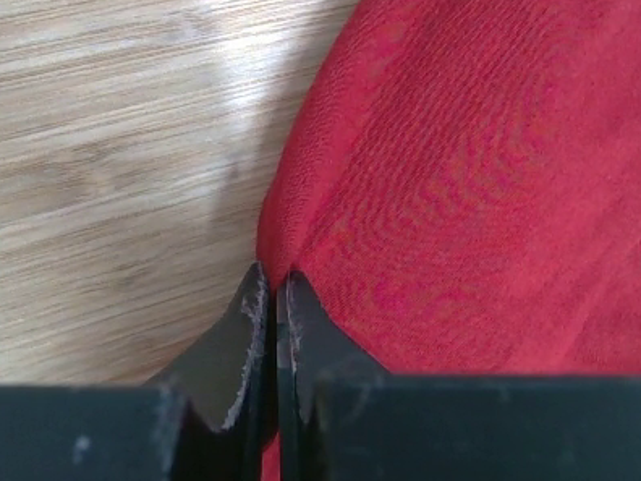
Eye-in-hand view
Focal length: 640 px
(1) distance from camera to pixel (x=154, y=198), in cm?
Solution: Around 13.8 centimeters.
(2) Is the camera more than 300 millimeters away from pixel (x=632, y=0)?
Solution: No.
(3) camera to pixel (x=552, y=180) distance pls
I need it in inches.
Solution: I'd estimate 6.6 inches.
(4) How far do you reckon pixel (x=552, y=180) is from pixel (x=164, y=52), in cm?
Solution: Just about 10.3 centimeters.
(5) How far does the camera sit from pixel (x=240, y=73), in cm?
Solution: That's 13.7 centimeters.
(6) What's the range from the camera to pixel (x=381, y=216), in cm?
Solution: 15.0 centimeters, roughly.
